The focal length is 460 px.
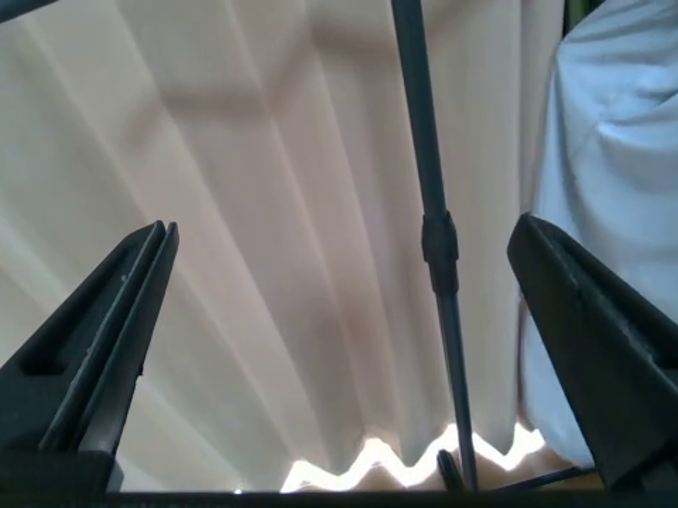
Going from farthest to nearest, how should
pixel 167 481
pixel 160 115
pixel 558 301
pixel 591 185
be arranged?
pixel 167 481
pixel 591 185
pixel 160 115
pixel 558 301

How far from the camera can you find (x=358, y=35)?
0.514 meters

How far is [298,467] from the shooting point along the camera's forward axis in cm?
109.2

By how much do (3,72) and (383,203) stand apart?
0.478 m

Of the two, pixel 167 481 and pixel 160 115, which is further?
pixel 167 481

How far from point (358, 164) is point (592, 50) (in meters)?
0.306

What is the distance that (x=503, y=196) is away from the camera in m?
0.701

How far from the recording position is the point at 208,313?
28.90 inches

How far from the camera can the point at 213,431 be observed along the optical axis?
91.5 cm

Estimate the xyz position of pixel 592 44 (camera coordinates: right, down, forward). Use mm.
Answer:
(295, -246, 553)

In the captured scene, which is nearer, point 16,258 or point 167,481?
point 16,258

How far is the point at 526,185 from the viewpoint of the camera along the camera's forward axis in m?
0.696

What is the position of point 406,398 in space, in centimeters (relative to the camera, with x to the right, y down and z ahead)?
(14.1, 31.3, 99.8)

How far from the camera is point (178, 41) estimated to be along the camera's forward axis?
0.479 m

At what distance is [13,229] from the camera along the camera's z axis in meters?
0.542

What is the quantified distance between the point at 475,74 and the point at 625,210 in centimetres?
32.3

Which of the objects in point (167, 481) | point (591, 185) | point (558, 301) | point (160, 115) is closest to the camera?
point (558, 301)

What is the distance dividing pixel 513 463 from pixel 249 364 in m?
0.684

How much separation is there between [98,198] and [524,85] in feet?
1.831

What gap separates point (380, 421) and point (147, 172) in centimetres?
76.0

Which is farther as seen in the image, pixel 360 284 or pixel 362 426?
pixel 362 426

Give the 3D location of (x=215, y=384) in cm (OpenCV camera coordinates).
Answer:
(-23.3, 24.5, 83.9)

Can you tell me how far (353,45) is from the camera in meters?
0.520
